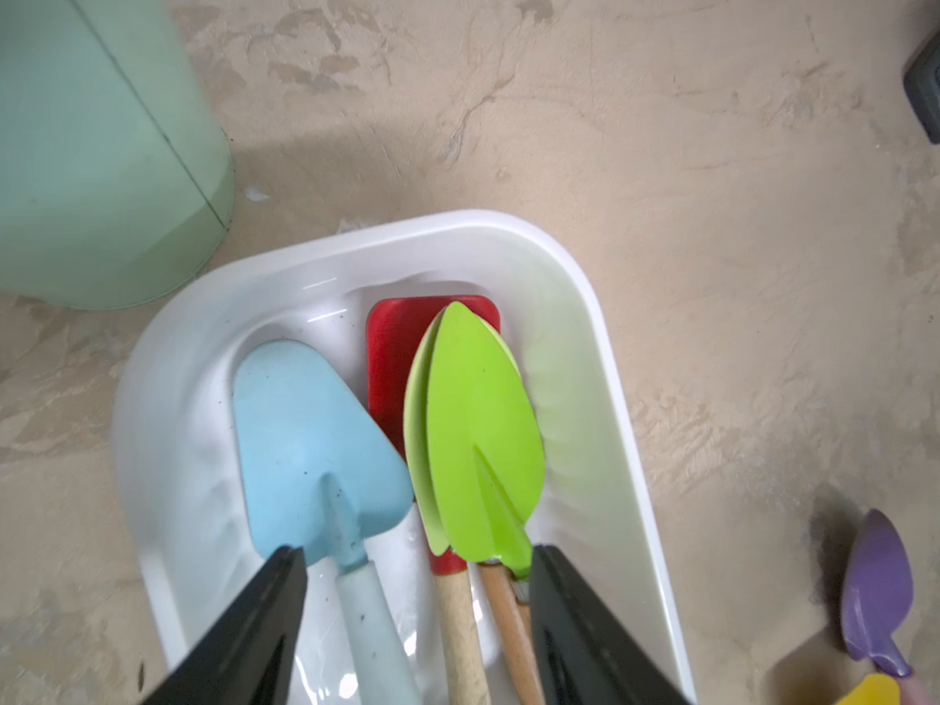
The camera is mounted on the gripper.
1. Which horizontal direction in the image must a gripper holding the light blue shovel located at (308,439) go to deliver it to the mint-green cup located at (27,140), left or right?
left
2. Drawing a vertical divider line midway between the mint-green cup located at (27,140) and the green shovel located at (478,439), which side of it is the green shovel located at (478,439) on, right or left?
right
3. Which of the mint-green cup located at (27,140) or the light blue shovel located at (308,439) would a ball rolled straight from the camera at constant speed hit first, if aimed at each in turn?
the mint-green cup
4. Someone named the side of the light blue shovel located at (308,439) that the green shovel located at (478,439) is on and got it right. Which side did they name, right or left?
right
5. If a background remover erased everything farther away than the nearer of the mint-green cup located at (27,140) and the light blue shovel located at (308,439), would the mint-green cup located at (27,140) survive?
yes
